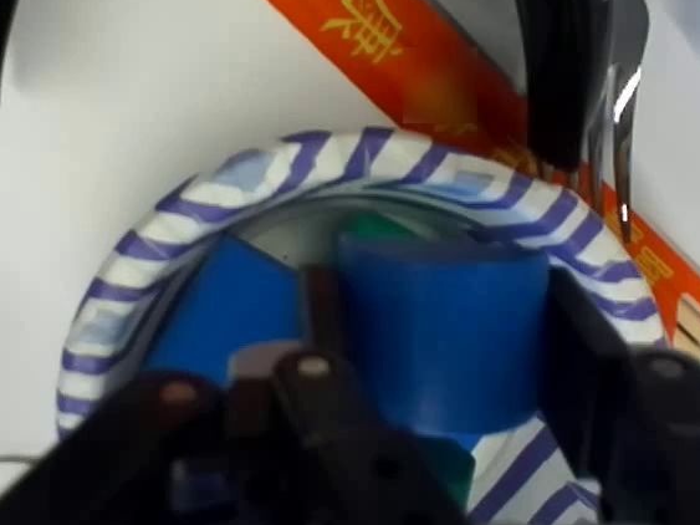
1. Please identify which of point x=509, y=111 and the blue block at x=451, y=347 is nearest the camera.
blue block at x=451, y=347
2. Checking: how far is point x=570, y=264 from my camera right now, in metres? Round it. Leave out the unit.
0.22
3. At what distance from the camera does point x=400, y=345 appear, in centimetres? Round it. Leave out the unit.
16
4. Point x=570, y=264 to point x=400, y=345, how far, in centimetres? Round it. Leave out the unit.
8
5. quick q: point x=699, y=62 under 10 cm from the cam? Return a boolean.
false
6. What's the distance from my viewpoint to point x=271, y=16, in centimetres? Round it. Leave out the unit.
22
